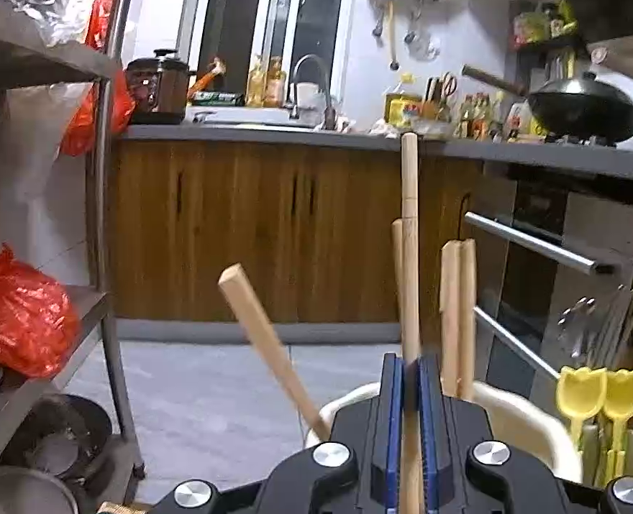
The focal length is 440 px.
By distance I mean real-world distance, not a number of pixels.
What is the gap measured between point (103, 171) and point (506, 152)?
81.9cm

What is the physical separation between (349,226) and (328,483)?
1.494m

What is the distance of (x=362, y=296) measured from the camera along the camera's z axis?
1630mm

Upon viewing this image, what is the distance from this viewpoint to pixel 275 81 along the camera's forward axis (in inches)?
77.54

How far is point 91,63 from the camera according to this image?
60.4 centimetres

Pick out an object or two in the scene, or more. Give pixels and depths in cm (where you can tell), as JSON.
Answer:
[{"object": "oven", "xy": [547, 249], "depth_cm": 69.4}, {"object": "cream ceramic holder", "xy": [526, 415], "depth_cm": 13.4}, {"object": "wooden chopstick", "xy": [410, 236]}]

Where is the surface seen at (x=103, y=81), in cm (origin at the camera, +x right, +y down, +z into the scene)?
(-40.3, -31.1, 69.9)

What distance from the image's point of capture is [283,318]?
161.4cm

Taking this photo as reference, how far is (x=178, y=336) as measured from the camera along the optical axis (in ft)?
5.219

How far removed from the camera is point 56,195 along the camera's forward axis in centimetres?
120.4

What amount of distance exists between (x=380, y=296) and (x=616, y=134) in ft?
3.297

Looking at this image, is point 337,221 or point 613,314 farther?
point 337,221

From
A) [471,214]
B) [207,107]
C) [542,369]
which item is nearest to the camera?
[542,369]

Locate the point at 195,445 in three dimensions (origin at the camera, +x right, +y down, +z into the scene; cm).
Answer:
(-33.6, 48.3, 106.2)

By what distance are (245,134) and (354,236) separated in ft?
1.720

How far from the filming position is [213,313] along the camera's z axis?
1.582 meters

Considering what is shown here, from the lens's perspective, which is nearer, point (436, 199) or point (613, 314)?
point (613, 314)

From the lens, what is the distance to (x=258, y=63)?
78.18 inches
